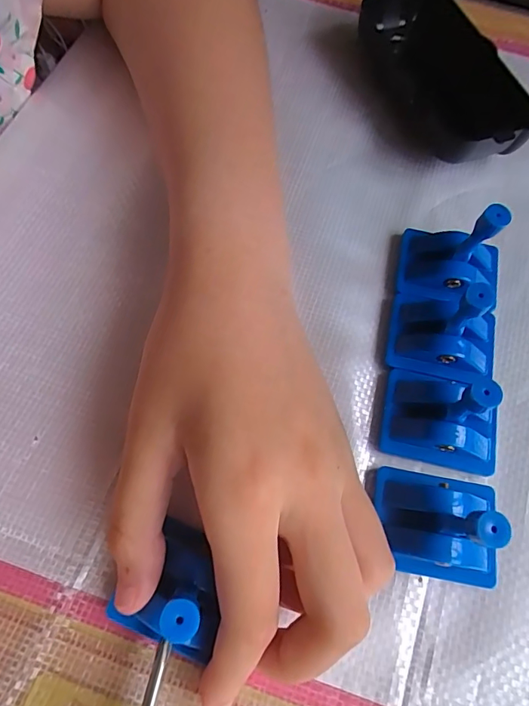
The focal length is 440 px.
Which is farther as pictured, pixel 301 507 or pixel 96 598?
pixel 96 598

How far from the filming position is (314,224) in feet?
0.67

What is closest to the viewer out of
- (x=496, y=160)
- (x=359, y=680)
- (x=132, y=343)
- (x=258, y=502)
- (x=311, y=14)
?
(x=258, y=502)

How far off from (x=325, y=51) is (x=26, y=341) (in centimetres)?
22.4

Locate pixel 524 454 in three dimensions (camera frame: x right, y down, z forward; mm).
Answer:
(103, 40, 173)

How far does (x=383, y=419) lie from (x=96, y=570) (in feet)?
0.38

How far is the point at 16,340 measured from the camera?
0.18 m

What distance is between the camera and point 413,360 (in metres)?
0.18

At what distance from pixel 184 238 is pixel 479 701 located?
0.599 feet

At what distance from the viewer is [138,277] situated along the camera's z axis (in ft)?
0.64

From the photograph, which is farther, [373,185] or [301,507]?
[373,185]

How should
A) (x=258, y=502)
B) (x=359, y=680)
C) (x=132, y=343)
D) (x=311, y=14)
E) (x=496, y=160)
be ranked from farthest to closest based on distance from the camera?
(x=311, y=14), (x=496, y=160), (x=132, y=343), (x=359, y=680), (x=258, y=502)

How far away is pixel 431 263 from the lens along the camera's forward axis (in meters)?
0.19

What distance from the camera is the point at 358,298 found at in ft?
0.64

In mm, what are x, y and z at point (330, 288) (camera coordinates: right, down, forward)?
(29, -29, 194)

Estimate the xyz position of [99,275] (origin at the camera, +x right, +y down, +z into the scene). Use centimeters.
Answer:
(-7.2, -3.5, 19.7)

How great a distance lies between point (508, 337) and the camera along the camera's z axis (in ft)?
0.62

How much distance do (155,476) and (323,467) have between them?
0.05 m

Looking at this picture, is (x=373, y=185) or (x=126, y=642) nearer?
(x=126, y=642)

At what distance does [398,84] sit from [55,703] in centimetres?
29.6

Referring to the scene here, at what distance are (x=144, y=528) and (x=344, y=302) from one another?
0.386ft

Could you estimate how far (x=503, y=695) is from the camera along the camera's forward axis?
0.15m

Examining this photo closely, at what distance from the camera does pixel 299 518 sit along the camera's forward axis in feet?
0.41
